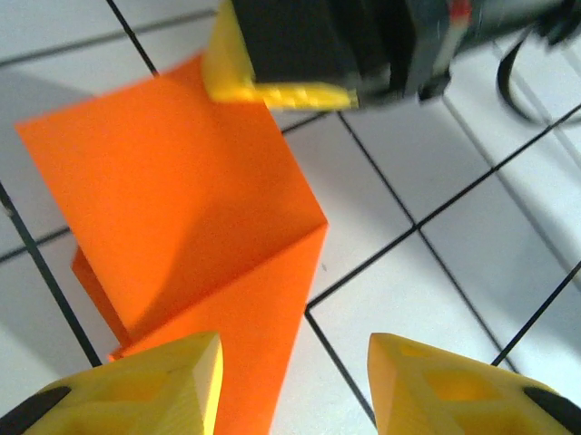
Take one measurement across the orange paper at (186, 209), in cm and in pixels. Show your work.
Actual span ≈ 16.0 cm
Edges: (135, 85), (271, 418)
Span in the image = √((271 − 135)² + (418 − 85)²) = 360 px
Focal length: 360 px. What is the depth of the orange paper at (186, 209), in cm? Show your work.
Depth = focal length × actual span ÷ span in the image = 360 × 16.0 ÷ 360 = 16.0 cm
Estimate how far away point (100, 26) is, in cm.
21.7
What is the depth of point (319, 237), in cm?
15.6
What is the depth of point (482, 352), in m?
0.230
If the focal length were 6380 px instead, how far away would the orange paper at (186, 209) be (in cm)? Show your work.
Depth = focal length × actual span ÷ span in the image = 6380 × 16.0 ÷ 360 = 283.6 cm
